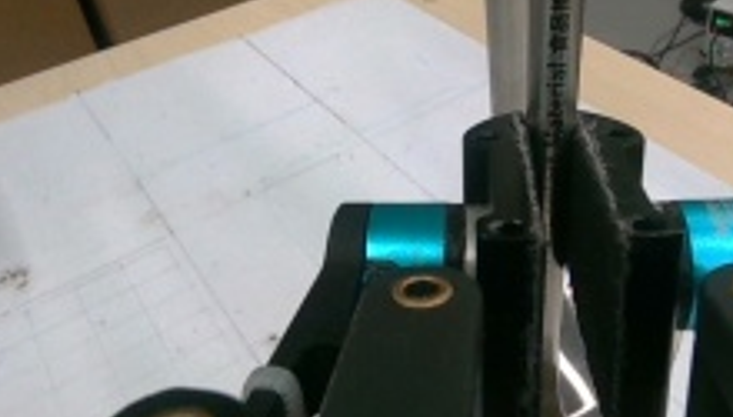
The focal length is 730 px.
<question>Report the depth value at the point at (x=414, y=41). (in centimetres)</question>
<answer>56.0 centimetres</answer>
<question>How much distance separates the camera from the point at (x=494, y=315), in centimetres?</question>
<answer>8.0 centimetres</answer>
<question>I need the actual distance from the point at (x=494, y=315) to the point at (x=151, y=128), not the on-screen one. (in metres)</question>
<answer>0.468 metres</answer>
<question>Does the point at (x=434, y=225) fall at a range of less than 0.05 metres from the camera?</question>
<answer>no</answer>
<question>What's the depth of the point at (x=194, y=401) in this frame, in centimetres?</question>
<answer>6.1 centimetres</answer>
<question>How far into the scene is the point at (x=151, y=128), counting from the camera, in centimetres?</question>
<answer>51.5 centimetres</answer>
